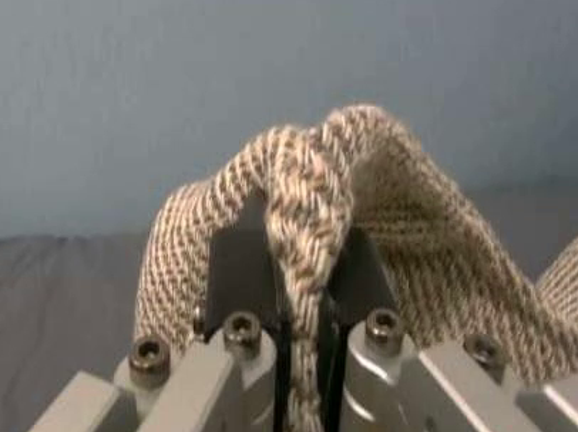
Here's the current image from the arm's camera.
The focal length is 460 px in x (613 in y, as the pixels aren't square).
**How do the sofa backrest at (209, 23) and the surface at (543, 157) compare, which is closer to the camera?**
sofa backrest at (209, 23)

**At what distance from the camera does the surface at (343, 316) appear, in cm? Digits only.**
10.0

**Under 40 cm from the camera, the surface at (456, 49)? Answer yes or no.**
no

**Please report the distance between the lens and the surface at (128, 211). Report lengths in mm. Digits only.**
665

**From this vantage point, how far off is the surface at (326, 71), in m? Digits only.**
0.627

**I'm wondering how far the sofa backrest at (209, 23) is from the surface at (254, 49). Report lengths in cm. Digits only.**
6.2

